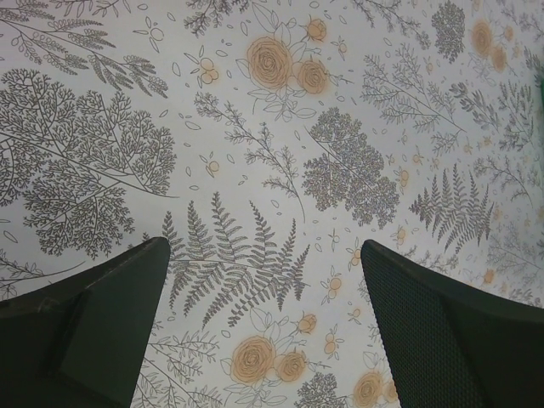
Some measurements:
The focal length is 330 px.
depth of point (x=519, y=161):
17 inches
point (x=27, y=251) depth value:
8 inches
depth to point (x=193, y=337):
10 inches
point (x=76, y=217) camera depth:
8 inches
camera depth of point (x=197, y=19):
9 inches
